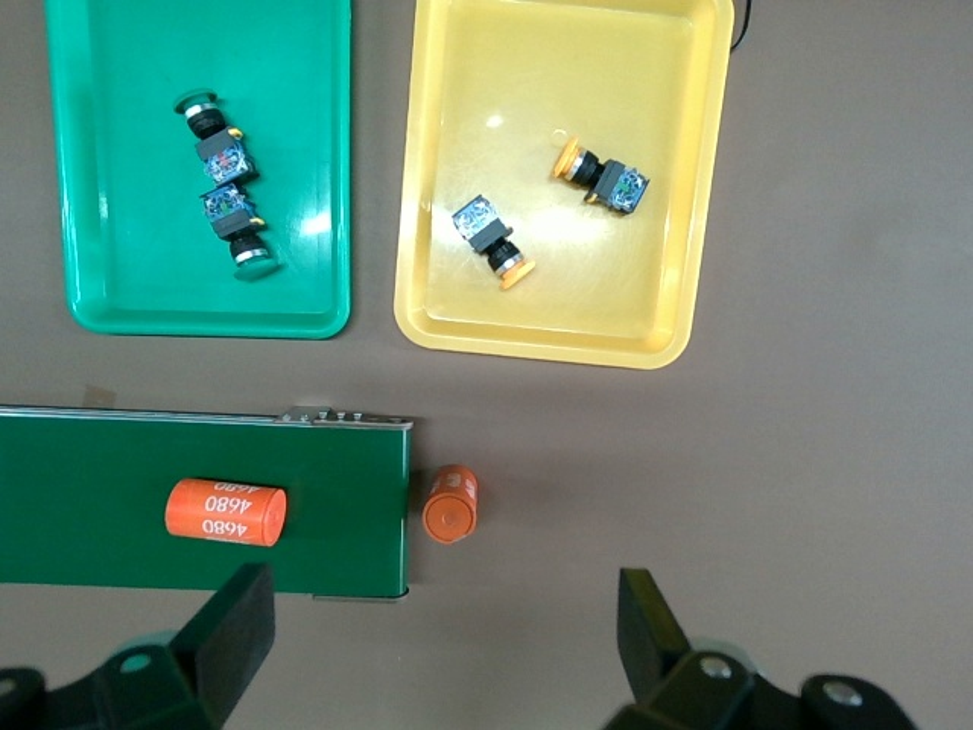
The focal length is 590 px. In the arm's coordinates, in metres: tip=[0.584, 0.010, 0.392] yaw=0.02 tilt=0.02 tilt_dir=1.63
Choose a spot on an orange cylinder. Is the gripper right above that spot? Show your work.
Orange cylinder: at (207, 510)
Going straight down, the gripper lands at: (475, 389)
Gap right in the image ~ -0.217 m
Gap up in the image ~ -0.085 m
Image right, in the arm's axes = (cos(yaw), sin(yaw)) = (cos(0.02), sin(0.02)) = (1.000, 0.020)
Image up, in the arm's axes = (-sin(yaw), cos(yaw)) = (-0.020, 1.000)
Move = gap right * image right + gap up * image up = -0.217 * (1.000, 0.020) + (-0.085) * (-0.020, 1.000) = (-0.215, -0.089) m
New position = tip + move = (0.584, 0.010) + (-0.215, -0.089) = (0.369, -0.079) m
Length of the move = sqrt((-0.215)**2 + (-0.089)**2) = 0.233 m
Lined up (within 0.02 m)? 0.233 >= 0.02, so no
